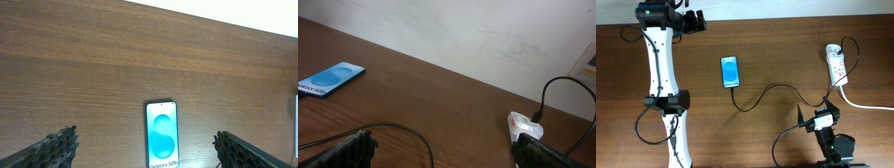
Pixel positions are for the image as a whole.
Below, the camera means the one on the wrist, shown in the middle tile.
Need the left-right offset of the socket located at (523, 127) wrt the fingertips.

The left-right offset of the socket located at (523, 127) with respect to the end effector is 17.5 cm right.

Would a 10 cm advance of the TCP along its approach vector fall short of the charger located at (405, 128)? Write 1 for yes and 0 for no.

1

Relative to the hand, does the charger located at (405, 128) fall on the left or right?

To bring the tool in line with the charger located at (405, 128), nudge it left.

With 15 cm more along my pointing direction, would I still be short of the socket located at (523, 127)? Write 1 for yes and 0 for no.

1

